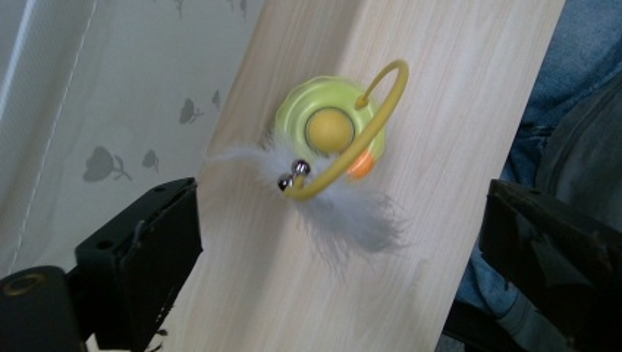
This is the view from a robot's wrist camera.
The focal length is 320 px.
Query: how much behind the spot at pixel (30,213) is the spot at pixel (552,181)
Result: 17.2 centimeters, approximately.
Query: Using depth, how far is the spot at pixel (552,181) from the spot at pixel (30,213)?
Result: approx 38.3 centimeters
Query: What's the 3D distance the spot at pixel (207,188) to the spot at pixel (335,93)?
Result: Somewhere around 14.9 centimeters.
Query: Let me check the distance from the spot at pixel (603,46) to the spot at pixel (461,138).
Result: About 18.4 centimeters.
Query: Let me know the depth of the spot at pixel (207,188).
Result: 30.0 centimeters.
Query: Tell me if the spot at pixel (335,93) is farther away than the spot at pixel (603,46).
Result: No.
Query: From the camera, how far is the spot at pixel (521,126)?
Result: Around 36.2 centimeters.
